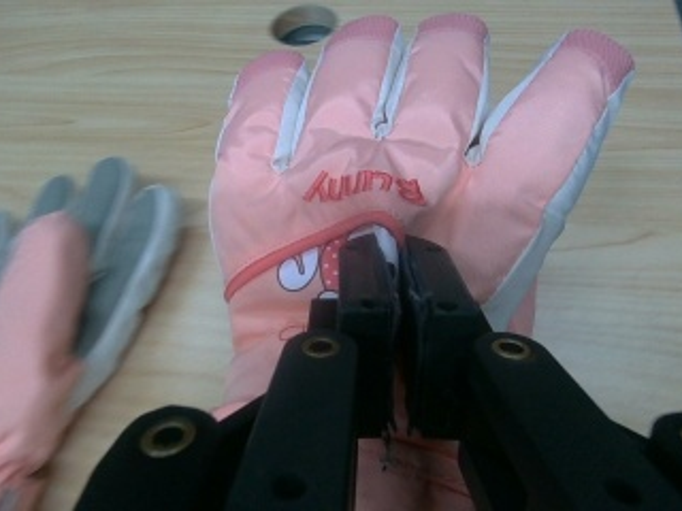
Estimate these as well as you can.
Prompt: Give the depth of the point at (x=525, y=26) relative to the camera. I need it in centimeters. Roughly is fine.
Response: About 31cm

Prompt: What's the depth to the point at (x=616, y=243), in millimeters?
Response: About 222mm

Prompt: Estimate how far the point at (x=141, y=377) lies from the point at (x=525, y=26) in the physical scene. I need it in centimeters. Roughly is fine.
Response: About 32cm

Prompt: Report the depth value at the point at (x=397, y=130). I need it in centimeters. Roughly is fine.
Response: About 12cm

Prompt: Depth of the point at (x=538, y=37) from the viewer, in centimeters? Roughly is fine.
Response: About 30cm

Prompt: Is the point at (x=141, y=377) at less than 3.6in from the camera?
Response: No

